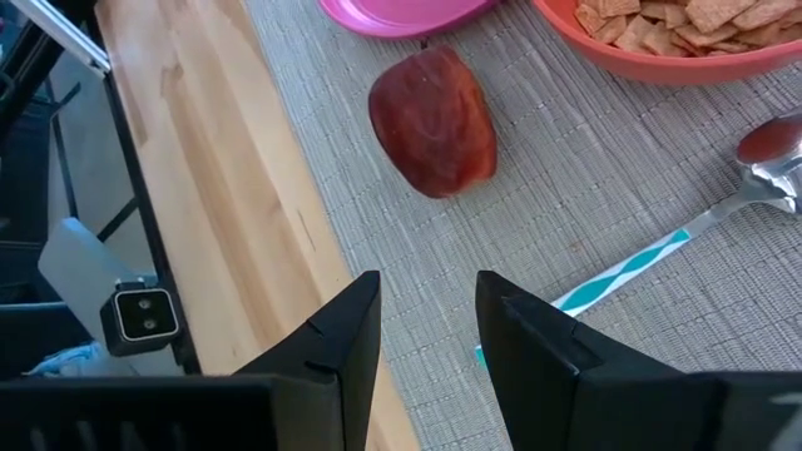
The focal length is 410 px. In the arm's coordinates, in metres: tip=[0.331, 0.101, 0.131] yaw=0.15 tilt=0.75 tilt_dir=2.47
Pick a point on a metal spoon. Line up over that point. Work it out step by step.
Metal spoon: at (770, 148)
Where the gripper would land: (549, 290)
Offset right in the picture ≈ 0.096 m
Offset up in the picture ≈ 0.059 m
Picture right, in the arm's axes = (cos(yaw), sin(yaw)) = (cos(0.15), sin(0.15)) = (0.989, 0.149)
Picture up, in the arm's axes = (-sin(yaw), cos(yaw)) = (-0.149, 0.989)
Move = offset right × picture right + offset up × picture up = 0.096 × (0.989, 0.149) + 0.059 × (-0.149, 0.989) = (0.086, 0.073) m
Goal = tip + move = (0.331, 0.101) + (0.086, 0.073) = (0.417, 0.174) m
Length of the move = √(0.086² + 0.073²) = 0.113 m
Already lined up (within 0.02 m)? 0.113 ≥ 0.02, so no
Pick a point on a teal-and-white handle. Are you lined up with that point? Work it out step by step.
Teal-and-white handle: at (585, 295)
Where the gripper would land: (549, 290)
Offset right in the picture ≈ 0.019 m
Offset up in the picture ≈ -0.002 m
Picture right, in the arm's axes = (cos(yaw), sin(yaw)) = (cos(0.15), sin(0.15)) = (0.989, 0.149)
Picture up, in the arm's axes = (-sin(yaw), cos(yaw)) = (-0.149, 0.989)
Move = offset right × picture right + offset up × picture up = 0.019 × (0.989, 0.149) + (-0.002) × (-0.149, 0.989) = (0.019, 0.001) m
Goal = tip + move = (0.331, 0.101) + (0.019, 0.001) = (0.350, 0.102) m
Length of the move = √(0.019² + 0.001²) = 0.019 m
Lined up (within 0.02 m)? 0.019 < 0.02, so yes
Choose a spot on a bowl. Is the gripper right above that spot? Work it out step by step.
Bowl: at (644, 68)
Where the gripper would land: (549, 290)
Offset right in the picture ≈ 0.053 m
Offset up in the picture ≈ 0.082 m
Picture right, in the arm's axes = (cos(yaw), sin(yaw)) = (cos(0.15), sin(0.15)) = (0.989, 0.149)
Picture up, in the arm's axes = (-sin(yaw), cos(yaw)) = (-0.149, 0.989)
Move = offset right × picture right + offset up × picture up = 0.053 × (0.989, 0.149) + 0.082 × (-0.149, 0.989) = (0.040, 0.089) m
Goal = tip + move = (0.331, 0.101) + (0.040, 0.089) = (0.371, 0.190) m
Length of the move = √(0.040² + 0.089²) = 0.098 m
Lined up (within 0.02 m)? 0.098 ≥ 0.02, so no
